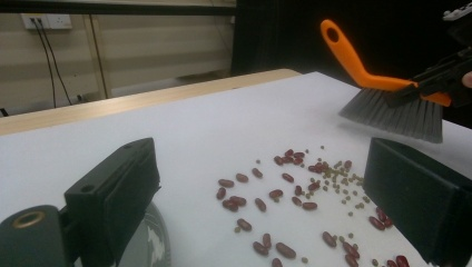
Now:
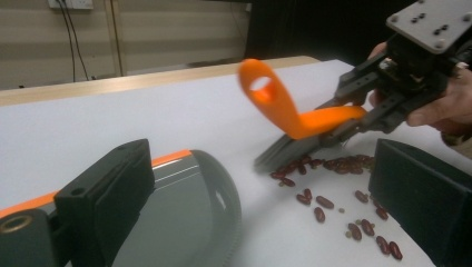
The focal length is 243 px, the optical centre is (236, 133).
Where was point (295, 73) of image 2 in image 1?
[271, 90]
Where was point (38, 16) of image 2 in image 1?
[13, 37]
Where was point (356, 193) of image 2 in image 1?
[326, 235]
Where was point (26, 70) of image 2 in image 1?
[2, 93]
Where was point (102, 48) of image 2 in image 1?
[84, 67]
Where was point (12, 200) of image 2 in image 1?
out of view
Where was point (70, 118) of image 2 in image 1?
[5, 160]
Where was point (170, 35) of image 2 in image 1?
[154, 50]
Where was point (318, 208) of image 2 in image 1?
[279, 261]
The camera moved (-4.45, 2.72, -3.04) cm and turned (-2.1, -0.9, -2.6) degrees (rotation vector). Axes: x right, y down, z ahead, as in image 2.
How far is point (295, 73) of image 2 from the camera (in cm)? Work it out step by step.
Match in image 1: (271, 90)
Lens distortion: small
Corrected for the turn = (271, 90) rotated by (2.1, 0.9, 2.6) degrees = (277, 82)
Disparity in x = 277 - 295 = -18 px
Pixels from centre = 277 - 236 = 41 px
Depth = (focal length * move right - pixels from centre * move ahead) / disparity = (243 * (-4.45) - 41 * (-3.04)) / (-18) = (-1081.35 - (-124.64)) / (-18) = -956.71 / (-18) = 53.2 cm
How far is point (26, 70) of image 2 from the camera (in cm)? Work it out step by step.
Match in image 1: (2, 93)
Lens distortion: small
Corrected for the turn = (2, 93) rotated by (2.1, 0.9, 2.6) degrees = (10, 74)
Disparity in x = 10 - 26 = -16 px
Pixels from centre = 10 - 236 = -226 px
Depth = (focal length * move right - pixels from centre * move ahead) / disparity = (243 * (-4.45) - (-226) * (-3.04)) / (-16) = (-1081.35 - 687.04) / (-16) = -1768.39 / (-16) = 110.5 cm
